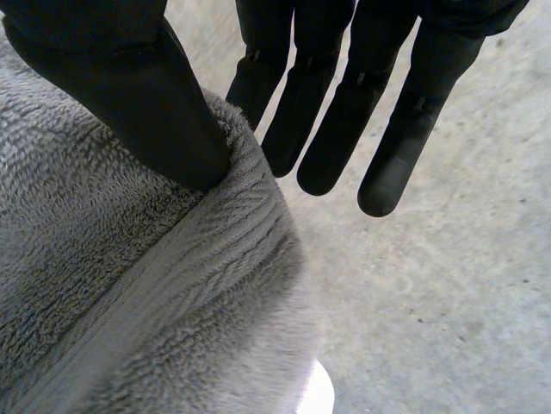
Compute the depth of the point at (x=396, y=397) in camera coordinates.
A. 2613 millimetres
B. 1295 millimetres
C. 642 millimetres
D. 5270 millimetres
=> C
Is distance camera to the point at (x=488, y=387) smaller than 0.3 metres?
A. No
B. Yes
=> A
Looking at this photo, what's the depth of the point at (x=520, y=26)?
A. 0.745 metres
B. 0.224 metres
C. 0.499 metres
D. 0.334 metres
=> C
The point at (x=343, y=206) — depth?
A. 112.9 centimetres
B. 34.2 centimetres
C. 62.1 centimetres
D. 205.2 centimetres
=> C
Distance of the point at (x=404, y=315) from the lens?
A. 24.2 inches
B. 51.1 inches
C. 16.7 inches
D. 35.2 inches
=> A
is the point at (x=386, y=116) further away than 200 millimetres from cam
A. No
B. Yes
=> B
